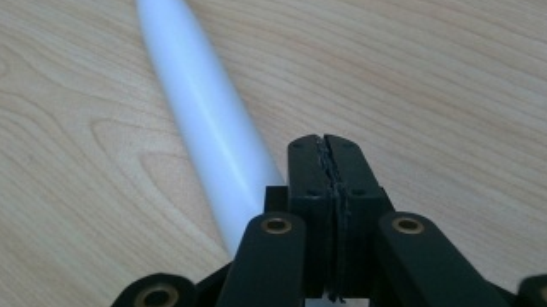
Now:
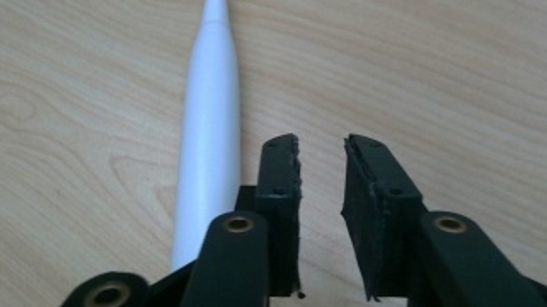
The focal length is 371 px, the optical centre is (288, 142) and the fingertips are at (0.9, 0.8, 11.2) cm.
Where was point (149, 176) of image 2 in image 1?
[132, 140]
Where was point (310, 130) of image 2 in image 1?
[317, 90]
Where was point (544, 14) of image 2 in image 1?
out of view
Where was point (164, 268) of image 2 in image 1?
[147, 243]
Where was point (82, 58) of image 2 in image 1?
[62, 12]
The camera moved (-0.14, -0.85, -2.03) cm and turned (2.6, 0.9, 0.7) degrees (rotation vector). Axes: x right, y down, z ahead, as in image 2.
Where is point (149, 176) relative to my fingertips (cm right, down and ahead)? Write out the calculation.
Same point in image 1: (132, 140)
Lens distortion: small
Without the rotation = (132, 140) rotated by (-2.6, -0.9, -0.7) degrees = (125, 159)
Parallax in x = 125 - 149 = -24 px
Pixels from centre = 125 - 288 = -163 px
Depth = (focal length * move right - pixels from centre * move ahead) / parallax = (371 * (-0.14) - (-163) * (-2.03)) / (-24) = (-51.94 - 330.89) / (-24) = -382.83 / (-24) = 16.0 cm
Right of the camera = (x - centre x) * depth / focal length = (149 - 288) * 16.0 / 371 = -6.0 cm
Down from the camera = (y - centre y) * depth / focal length = (176 - 142) * 16.0 / 371 = 1.5 cm
Offset = (right, down, depth) - fingertips = (-6.0, 1.5, 16.0) - (0.9, 0.8, 11.2) = (-6.9, 0.7, 4.8) cm
If I closed now, would that point be between the fingertips? no
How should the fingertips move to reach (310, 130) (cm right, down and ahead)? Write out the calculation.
Same point in image 1: (317, 90)
Lens distortion: small
Without the rotation = (317, 90) rotated by (-2.6, -0.9, -0.7) degrees = (310, 107)
Parallax in y = 107 - 130 = -23 px
Pixels from centre = 107 - 142 = -35 px
Depth = (focal length * move down - pixels from centre * move ahead) / parallax = (371 * (-0.85) - (-35) * (-2.03)) / (-23) = (-315.35 - 71.05) / (-23) = -386.4 / (-23) = 16.8 cm
Right of the camera = (x - centre x) * depth / focal length = (310 - 288) * 16.8 / 371 = 1.0 cm
Down from the camera = (y - centre y) * depth / focal length = (130 - 142) * 16.8 / 371 = -0.5 cm
Offset = (right, down, depth) - fingertips = (1.0, -0.5, 16.8) - (0.9, 0.8, 11.2) = (0.1, -1.3, 5.6) cm
If I closed now, would that point be between the fingertips? no
